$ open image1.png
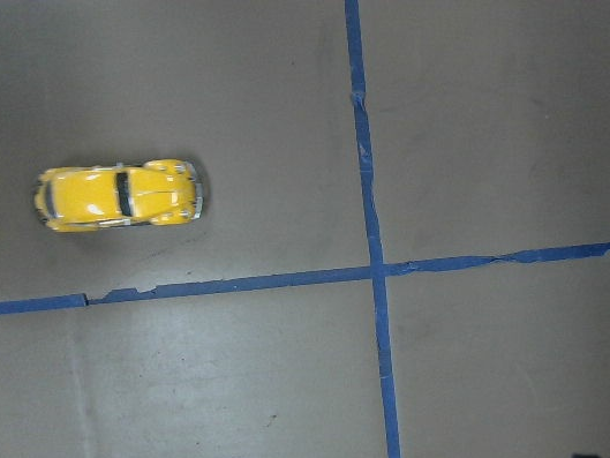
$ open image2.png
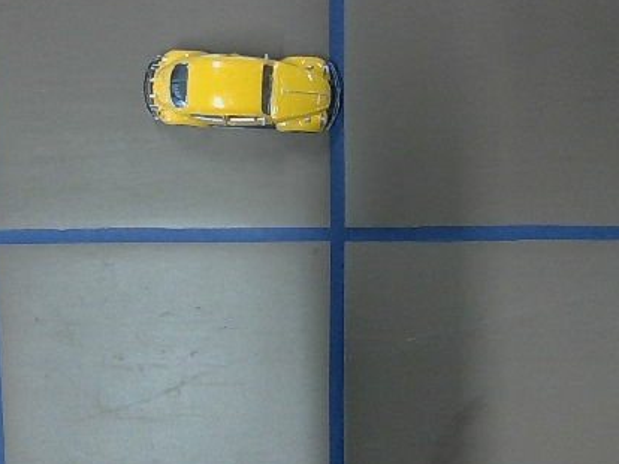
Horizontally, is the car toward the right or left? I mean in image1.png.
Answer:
Left.
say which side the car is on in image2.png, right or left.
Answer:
Left.
